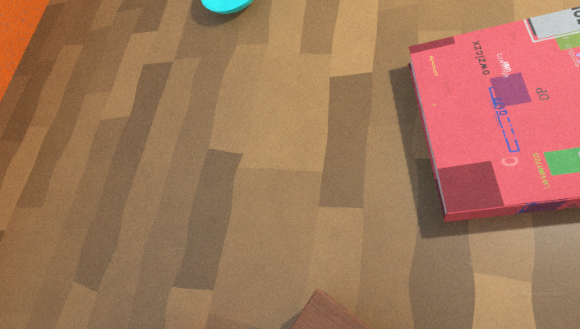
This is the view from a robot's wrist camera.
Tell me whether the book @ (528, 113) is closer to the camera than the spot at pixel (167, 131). yes
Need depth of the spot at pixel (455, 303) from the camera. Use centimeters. 26.3
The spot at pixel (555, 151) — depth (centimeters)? 26.4
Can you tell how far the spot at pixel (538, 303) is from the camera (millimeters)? 249
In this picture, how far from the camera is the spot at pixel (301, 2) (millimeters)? 429
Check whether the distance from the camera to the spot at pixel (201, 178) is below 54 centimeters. yes
